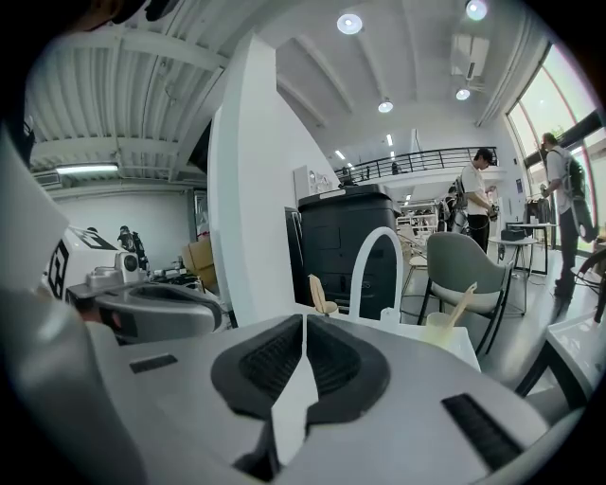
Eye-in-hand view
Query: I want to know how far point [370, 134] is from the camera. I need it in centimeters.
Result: 439.4 centimeters
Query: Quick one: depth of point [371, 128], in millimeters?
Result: 4272 millimeters
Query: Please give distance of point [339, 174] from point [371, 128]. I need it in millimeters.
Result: 2259 millimeters
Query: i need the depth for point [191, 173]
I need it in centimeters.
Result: 229.2 centimeters
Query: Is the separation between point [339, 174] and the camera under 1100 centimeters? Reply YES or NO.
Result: YES
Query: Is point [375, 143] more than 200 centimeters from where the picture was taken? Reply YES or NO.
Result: YES
